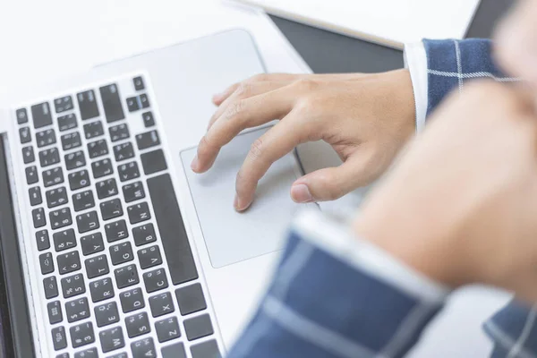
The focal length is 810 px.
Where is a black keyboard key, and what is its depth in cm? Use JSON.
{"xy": [172, 230], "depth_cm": 67.0}
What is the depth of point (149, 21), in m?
0.789
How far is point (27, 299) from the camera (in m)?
0.662
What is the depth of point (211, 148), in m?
0.678
